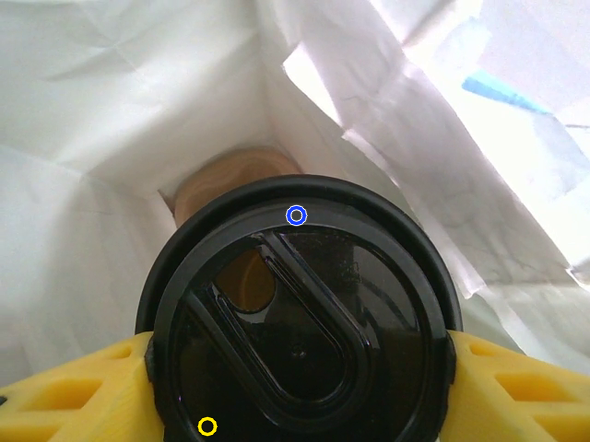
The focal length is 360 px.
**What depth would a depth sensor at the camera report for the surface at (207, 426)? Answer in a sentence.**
It's roughly 0.083 metres from the lens.

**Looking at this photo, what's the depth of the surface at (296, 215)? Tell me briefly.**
Somewhere near 0.085 metres.

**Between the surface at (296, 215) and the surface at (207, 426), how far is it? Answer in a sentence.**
They're about 0.053 metres apart.

